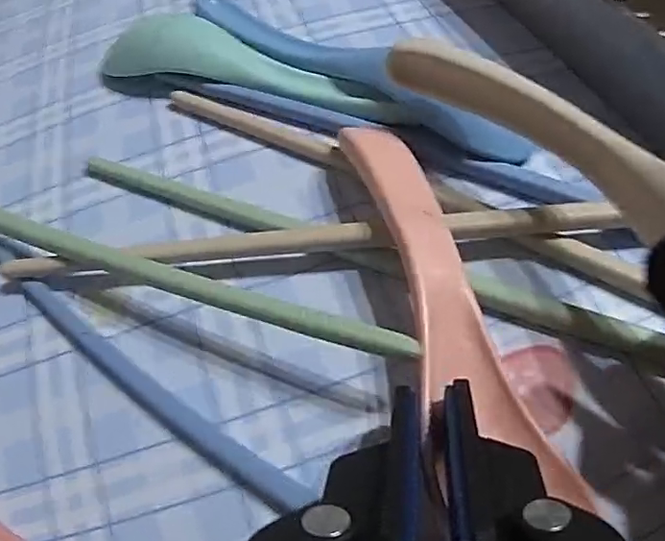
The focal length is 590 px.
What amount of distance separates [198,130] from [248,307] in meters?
0.080

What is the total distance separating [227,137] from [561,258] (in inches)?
4.51

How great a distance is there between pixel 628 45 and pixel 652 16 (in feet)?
0.297

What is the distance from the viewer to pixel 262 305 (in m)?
0.149

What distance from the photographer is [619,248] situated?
15.7 cm

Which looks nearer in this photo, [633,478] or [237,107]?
[633,478]

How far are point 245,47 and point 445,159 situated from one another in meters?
0.088

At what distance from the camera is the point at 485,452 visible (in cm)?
9.2

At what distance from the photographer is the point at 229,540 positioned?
124 mm

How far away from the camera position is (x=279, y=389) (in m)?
0.144

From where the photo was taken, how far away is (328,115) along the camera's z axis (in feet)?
0.629

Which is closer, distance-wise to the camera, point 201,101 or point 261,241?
point 261,241

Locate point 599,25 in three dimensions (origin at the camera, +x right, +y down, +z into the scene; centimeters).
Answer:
(8.8, -8.4, 17.3)

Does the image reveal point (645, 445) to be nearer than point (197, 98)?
Yes

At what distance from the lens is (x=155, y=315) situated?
0.522ft

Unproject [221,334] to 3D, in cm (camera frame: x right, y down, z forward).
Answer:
(-3.0, 1.7, 15.4)

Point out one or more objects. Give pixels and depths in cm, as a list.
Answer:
- pink spoon (427,259): 13.9 cm
- chopsticks (197,279): 15.3 cm
- cream spoon (523,106): 14.0 cm

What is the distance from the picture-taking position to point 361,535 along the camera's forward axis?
7.9cm
